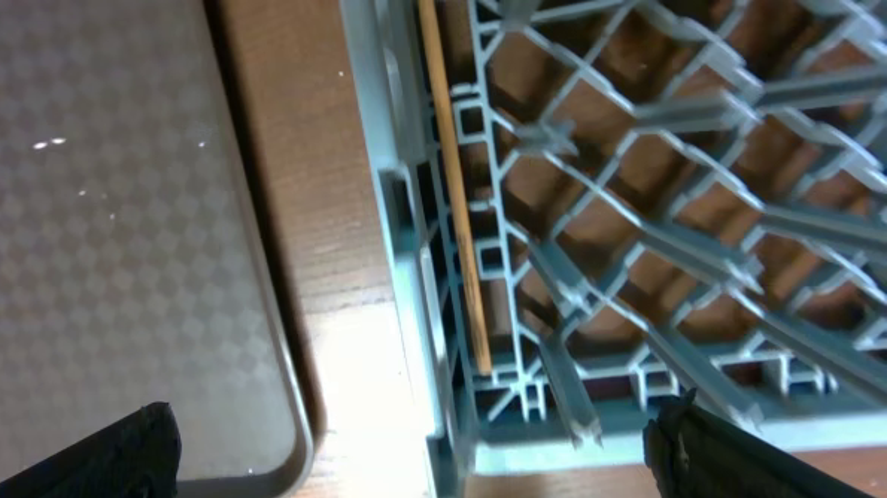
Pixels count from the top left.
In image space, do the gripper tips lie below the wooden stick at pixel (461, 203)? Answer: yes
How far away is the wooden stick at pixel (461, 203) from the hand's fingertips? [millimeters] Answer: 153
